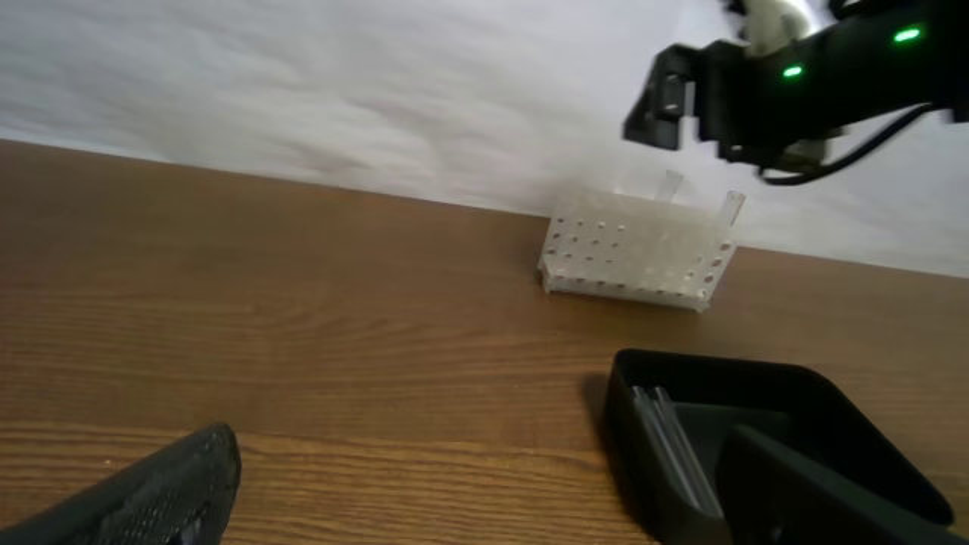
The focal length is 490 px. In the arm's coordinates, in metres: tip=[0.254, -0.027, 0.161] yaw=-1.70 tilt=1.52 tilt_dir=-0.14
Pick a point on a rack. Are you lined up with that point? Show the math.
Rack: pixel (636, 253)
Going straight down, the gripper lands: below the image
Offset right in the image ~ 0.174 m
Offset up in the image ~ 0.370 m
Image right, in the arm's axes = (cos(yaw), sin(yaw)) = (cos(-1.70), sin(-1.70)) = (-0.129, -0.992)
Image up, in the arm's axes = (-sin(yaw), cos(yaw)) = (0.992, -0.129)
Move = offset right * image right + offset up * image up = 0.174 * (-0.129, -0.992) + 0.370 * (0.992, -0.129) = (0.345, -0.220) m
Target = tip + move = (0.254, -0.027) + (0.345, -0.220) = (0.599, -0.247) m
Distance to move = sqrt(0.345**2 + (-0.220)**2) = 0.409 m
Lined up (within 0.02 m)? 0.409 >= 0.02, so no
